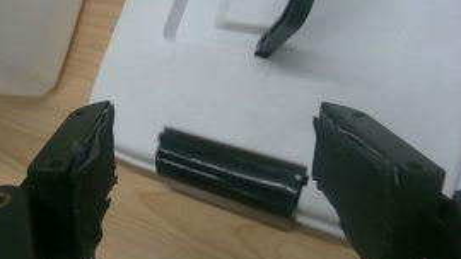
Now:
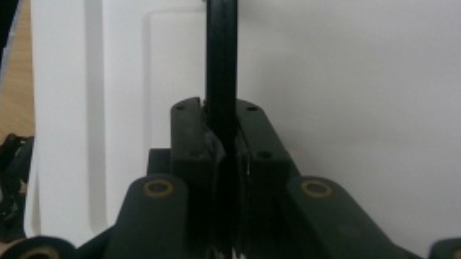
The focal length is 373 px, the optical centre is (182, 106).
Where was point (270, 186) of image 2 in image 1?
on the gripper
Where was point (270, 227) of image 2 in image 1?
on the gripper
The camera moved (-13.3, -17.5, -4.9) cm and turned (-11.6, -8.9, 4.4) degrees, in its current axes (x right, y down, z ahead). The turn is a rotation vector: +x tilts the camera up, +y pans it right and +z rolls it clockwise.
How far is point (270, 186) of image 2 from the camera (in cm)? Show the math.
Same point in image 1: it moves with the camera, so can't triangulate
Depth ≈ 8.1 cm
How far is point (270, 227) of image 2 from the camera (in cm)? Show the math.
Same point in image 1: it moves with the camera, so can't triangulate
Depth ≈ 8.2 cm
